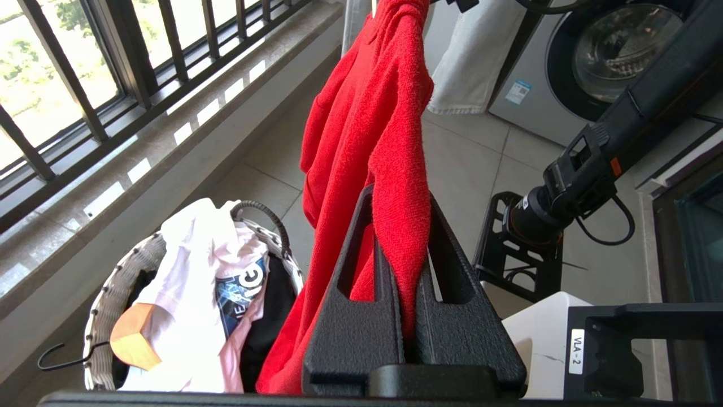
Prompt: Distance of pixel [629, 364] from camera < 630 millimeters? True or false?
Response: True

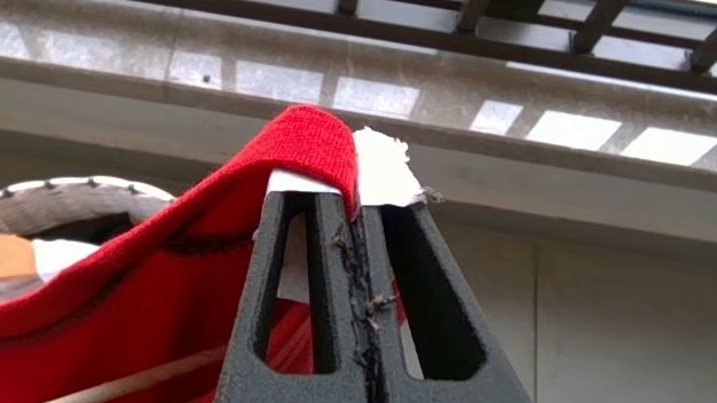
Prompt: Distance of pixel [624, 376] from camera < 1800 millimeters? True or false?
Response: True

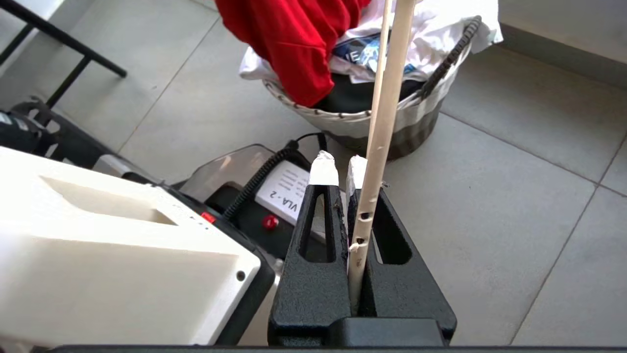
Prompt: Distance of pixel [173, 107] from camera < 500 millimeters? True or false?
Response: False

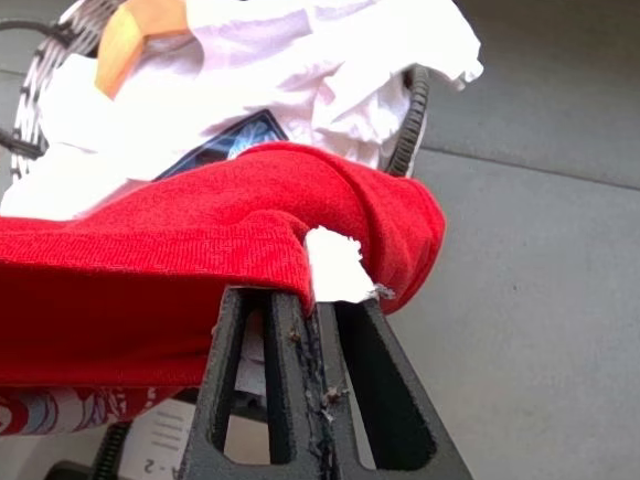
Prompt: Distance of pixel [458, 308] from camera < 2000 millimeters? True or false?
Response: True

